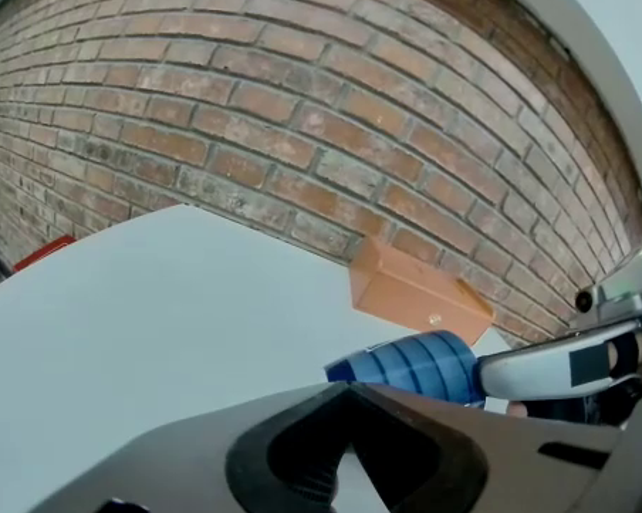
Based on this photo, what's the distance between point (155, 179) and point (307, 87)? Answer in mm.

The direct distance between point (155, 179) and point (307, 87) works out to 330 mm.

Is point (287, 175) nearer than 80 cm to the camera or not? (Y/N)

Y

